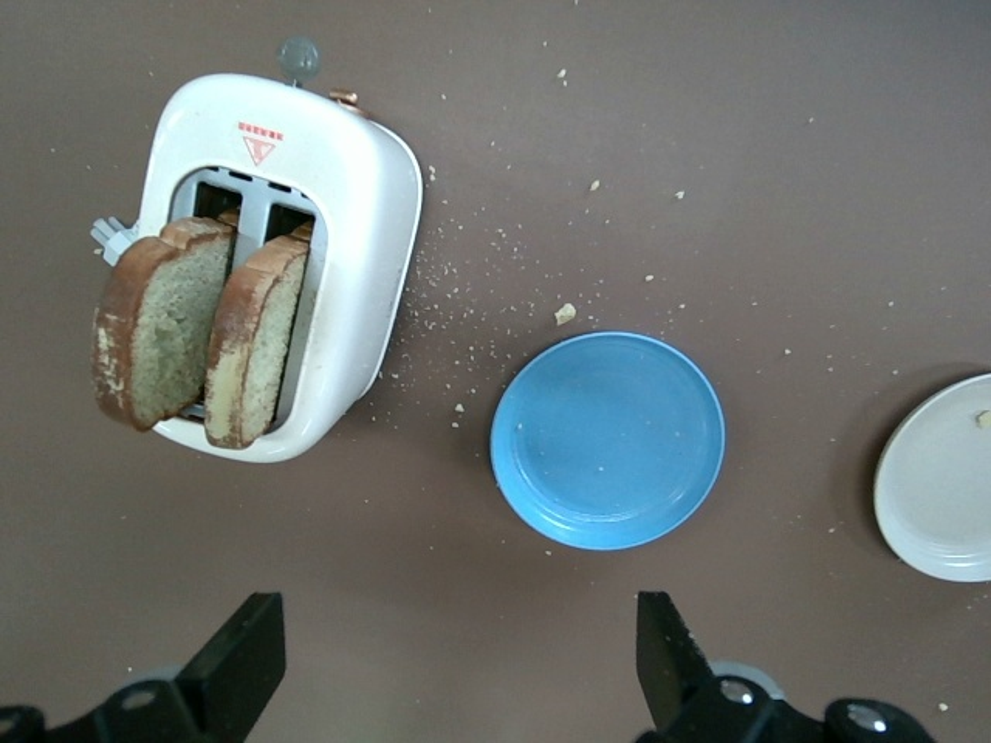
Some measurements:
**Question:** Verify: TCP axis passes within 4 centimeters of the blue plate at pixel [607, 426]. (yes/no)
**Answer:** no

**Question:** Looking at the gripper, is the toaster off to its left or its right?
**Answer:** left

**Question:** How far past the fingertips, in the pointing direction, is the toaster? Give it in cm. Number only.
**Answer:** 16.9

